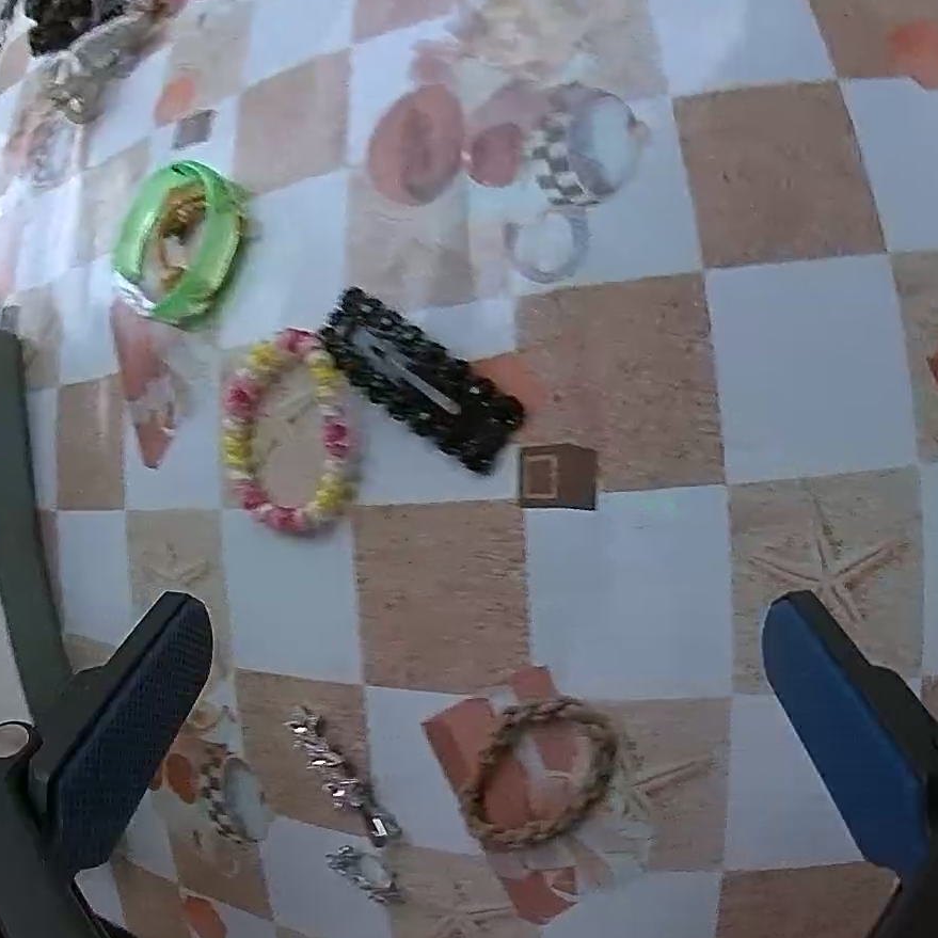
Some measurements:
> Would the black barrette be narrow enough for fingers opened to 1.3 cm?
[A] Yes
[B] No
[B]
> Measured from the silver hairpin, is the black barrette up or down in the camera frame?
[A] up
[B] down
[A]
